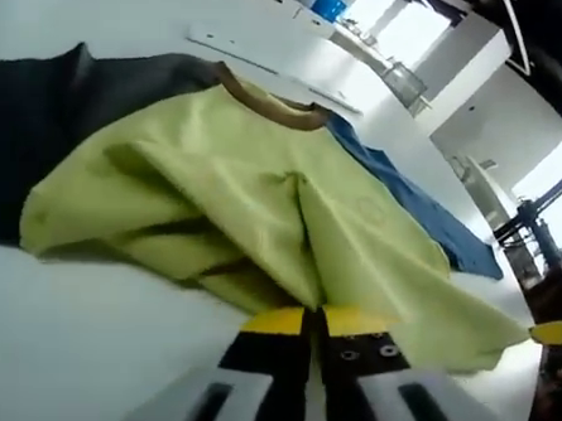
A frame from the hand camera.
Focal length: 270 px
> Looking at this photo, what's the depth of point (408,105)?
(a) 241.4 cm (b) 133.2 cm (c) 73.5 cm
a
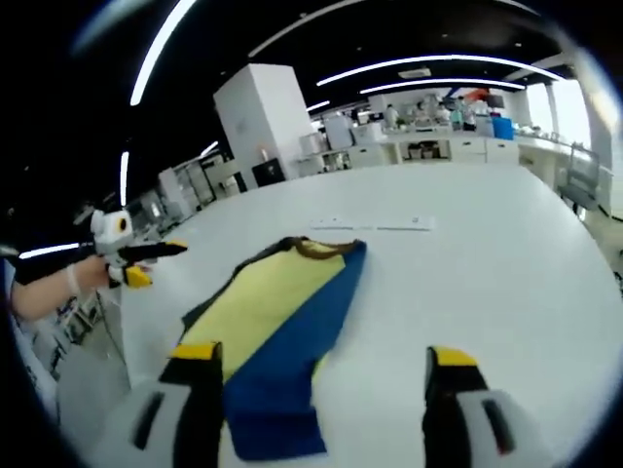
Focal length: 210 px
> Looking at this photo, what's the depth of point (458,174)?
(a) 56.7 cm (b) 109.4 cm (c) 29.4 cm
a
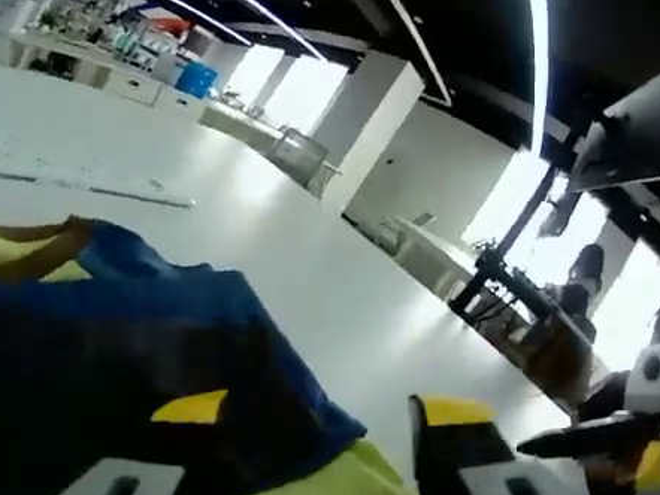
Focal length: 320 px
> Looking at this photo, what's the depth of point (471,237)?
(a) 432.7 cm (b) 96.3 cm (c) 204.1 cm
a
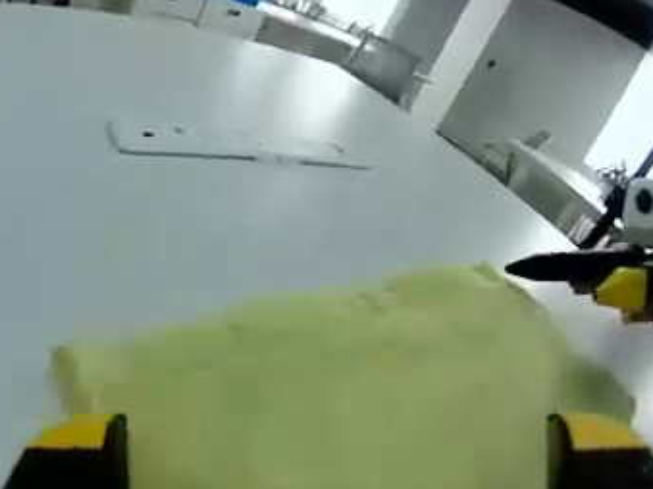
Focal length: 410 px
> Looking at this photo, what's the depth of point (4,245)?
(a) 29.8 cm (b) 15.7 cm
b
